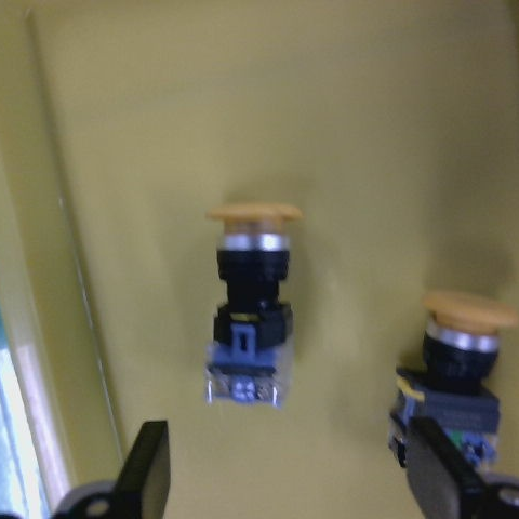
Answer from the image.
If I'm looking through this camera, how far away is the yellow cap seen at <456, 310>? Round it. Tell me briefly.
Looks like 20cm.

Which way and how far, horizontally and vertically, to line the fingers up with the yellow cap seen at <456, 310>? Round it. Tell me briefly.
Adjust 7cm right and 3cm up.

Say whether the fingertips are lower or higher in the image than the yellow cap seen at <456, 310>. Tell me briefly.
In the image, the fingertips appear lower than the yellow cap seen at <456, 310>.

